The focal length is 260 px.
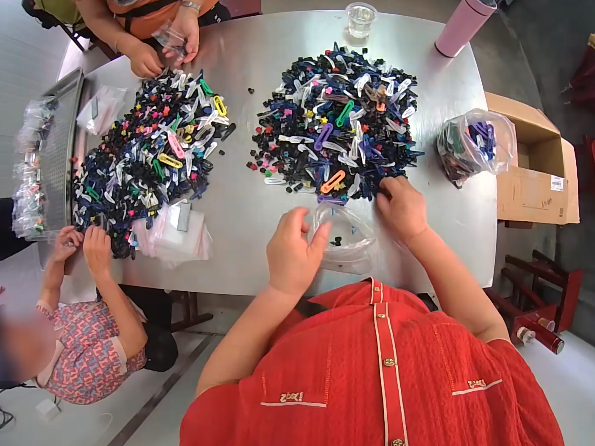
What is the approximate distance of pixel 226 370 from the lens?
0.33 metres

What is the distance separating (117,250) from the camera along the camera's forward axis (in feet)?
1.84

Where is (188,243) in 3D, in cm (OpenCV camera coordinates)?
(-23.3, 4.3, 52.5)

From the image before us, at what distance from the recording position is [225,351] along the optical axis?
35.0 cm

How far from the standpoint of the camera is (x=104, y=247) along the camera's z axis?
20.03 inches

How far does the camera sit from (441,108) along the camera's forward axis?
0.49 meters

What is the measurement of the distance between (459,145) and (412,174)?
13.7cm

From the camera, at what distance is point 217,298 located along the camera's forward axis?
1439 mm

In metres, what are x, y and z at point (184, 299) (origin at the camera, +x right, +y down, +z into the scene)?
(-0.558, 0.373, 1.165)

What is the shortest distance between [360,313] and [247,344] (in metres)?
0.17

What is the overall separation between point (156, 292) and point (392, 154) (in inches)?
34.44

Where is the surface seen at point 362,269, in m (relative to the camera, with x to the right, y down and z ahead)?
(0.132, 0.094, 0.514)

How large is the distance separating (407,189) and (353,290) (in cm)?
19.4

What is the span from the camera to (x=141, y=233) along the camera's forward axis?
549 mm

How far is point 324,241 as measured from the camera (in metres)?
0.39

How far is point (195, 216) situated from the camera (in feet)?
1.74

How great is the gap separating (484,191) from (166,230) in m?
0.71
